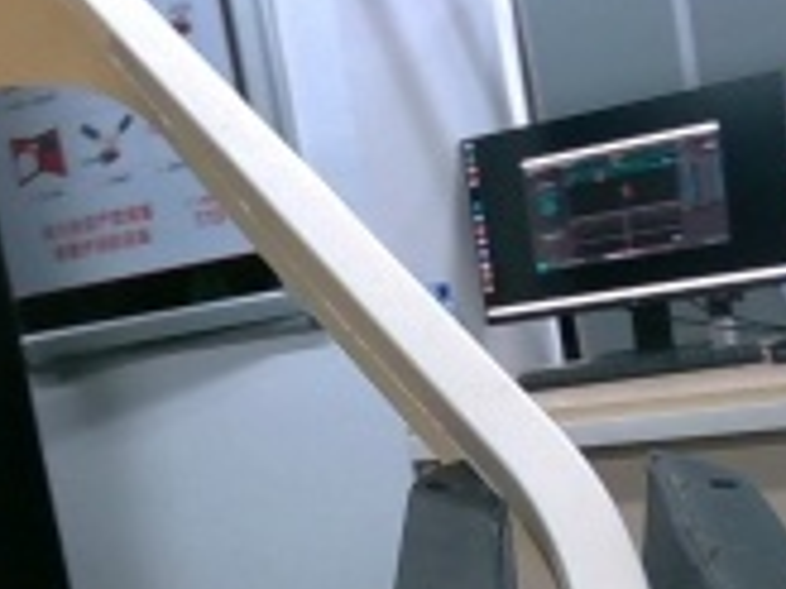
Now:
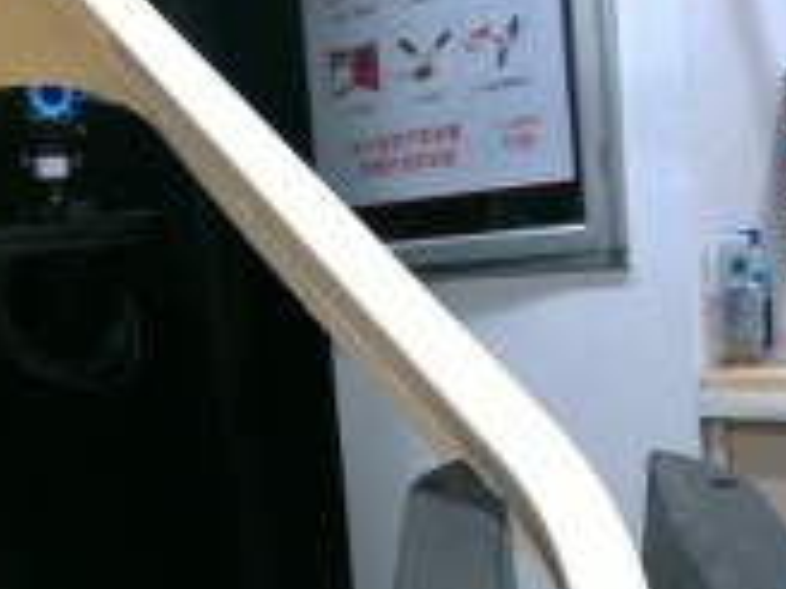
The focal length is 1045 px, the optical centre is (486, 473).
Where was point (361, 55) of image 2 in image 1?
[44, 141]
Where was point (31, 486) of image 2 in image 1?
out of view
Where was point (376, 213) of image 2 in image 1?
[79, 294]
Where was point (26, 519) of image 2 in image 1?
out of view
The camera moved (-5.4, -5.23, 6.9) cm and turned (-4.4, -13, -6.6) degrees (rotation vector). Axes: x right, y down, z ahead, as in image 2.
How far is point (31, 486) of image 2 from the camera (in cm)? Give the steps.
In image 1: out of view, so can't triangulate
Depth: about 156.5 cm
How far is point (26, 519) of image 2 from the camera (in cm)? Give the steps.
In image 1: out of view, so can't triangulate
Depth: about 156.5 cm
